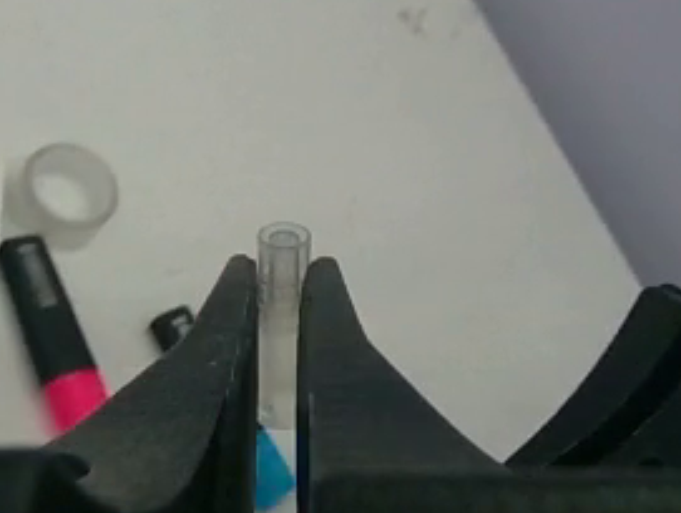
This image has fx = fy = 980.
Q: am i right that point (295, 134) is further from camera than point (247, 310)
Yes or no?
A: yes
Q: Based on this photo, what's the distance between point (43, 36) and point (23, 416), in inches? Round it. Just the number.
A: 9
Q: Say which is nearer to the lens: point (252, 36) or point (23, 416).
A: point (23, 416)
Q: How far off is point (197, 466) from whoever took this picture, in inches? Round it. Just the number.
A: 3
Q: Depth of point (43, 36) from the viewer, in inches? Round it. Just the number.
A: 21
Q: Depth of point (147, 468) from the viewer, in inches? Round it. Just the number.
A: 3
